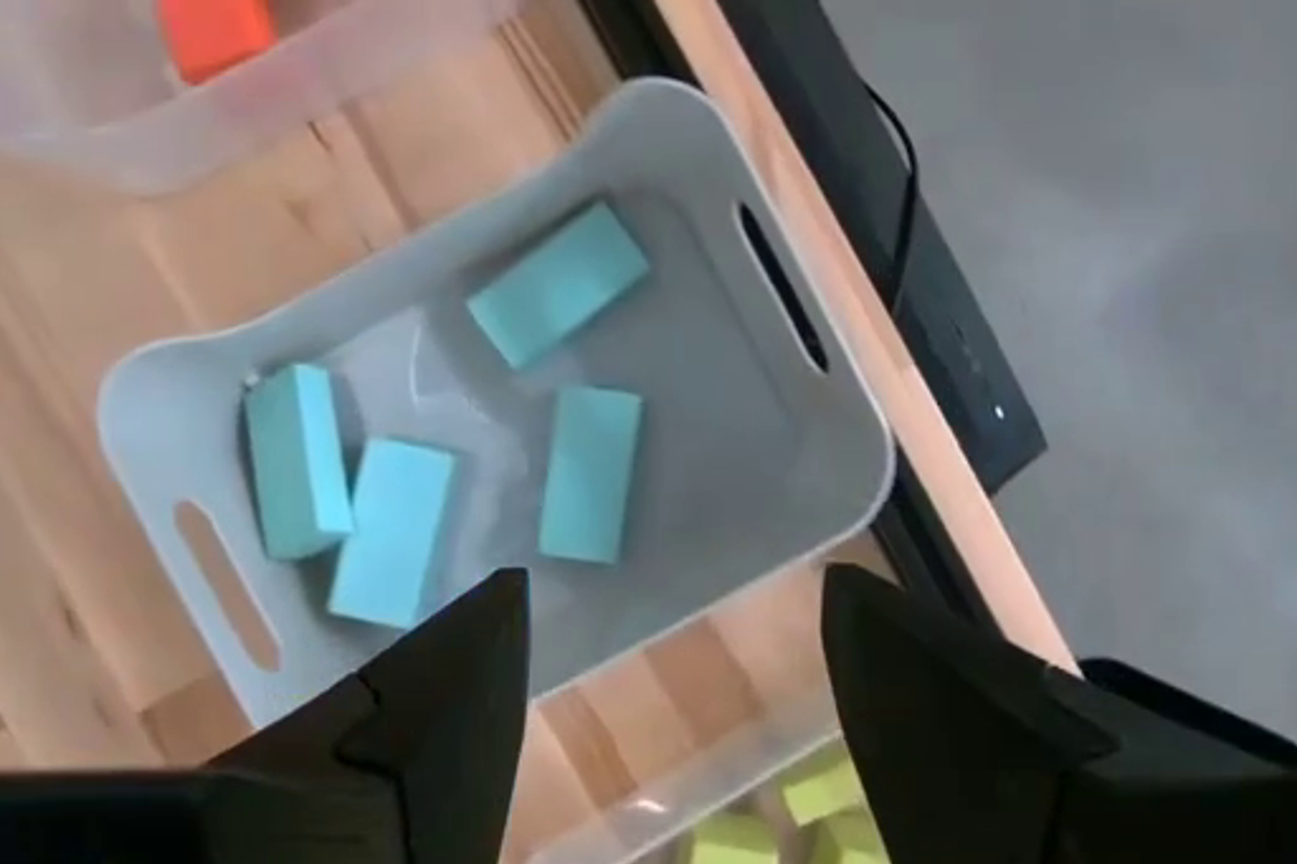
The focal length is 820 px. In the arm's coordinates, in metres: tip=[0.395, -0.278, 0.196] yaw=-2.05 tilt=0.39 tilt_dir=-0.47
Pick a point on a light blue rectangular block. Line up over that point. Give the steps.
Light blue rectangular block: at (302, 497)
Going straight down, the gripper lands at: (638, 526)
Error right in the image ~ -0.110 m
Error up in the image ~ 0.012 m
Image right, in the arm's axes = (cos(yaw), sin(yaw)) = (cos(-2.05), sin(-2.05)) = (-0.461, -0.887)
Image up, in the arm's axes = (-sin(yaw), cos(yaw)) = (0.887, -0.461)
Move = error right * image right + error up * image up = -0.110 * (-0.461, -0.887) + 0.012 * (0.887, -0.461) = (0.061, 0.092) m
New position = tip + move = (0.395, -0.278) + (0.061, 0.092) = (0.456, -0.186) m
Length of the move = sqrt(0.061**2 + 0.092**2) = 0.110 m
Lined up before moving (within 0.02 m)? 0.110 >= 0.02, so no
